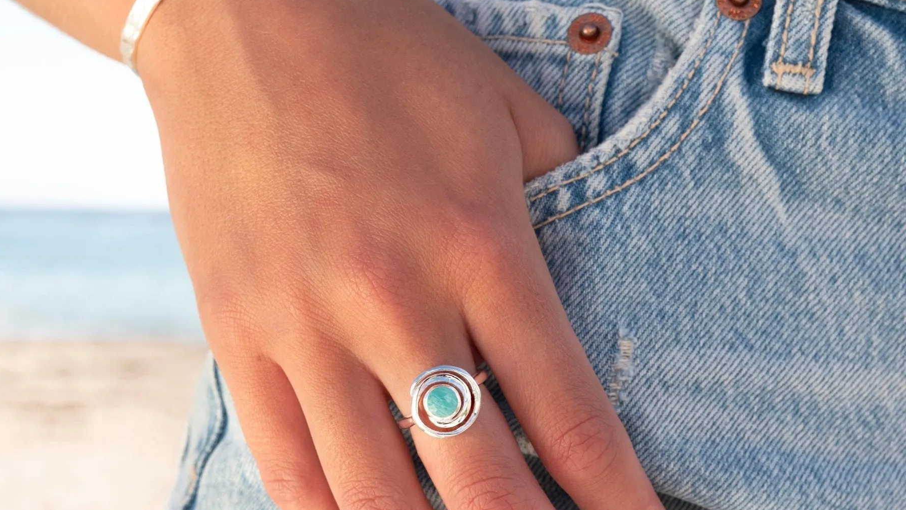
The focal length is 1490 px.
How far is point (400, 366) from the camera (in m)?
0.303
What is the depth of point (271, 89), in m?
0.319
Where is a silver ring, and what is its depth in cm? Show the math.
Location: (444, 400)
Edges: (402, 428), (487, 373)
Apparent size = sqrt((487 - 402)^2 + (428 - 373)^2) = 101 px
Real size ≈ 2.0 cm
Depth = focal length * real size / apparent size = 1490 * 2.0 / 101 = 29.5 cm
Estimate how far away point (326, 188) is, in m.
0.309
